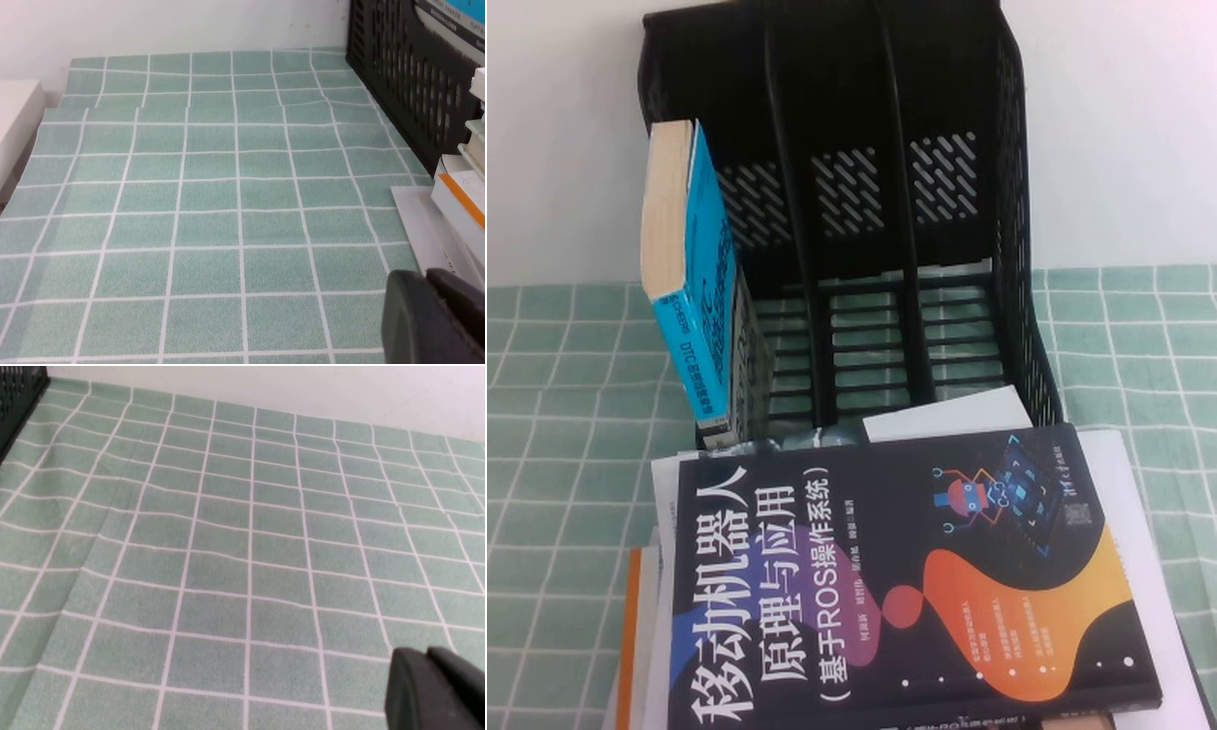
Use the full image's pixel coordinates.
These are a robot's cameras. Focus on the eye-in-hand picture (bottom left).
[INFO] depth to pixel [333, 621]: 36 cm.
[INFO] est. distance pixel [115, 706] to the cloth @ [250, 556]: 17 cm.
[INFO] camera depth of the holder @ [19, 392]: 50 cm.
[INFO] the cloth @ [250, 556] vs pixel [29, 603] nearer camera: Pixel [29, 603].
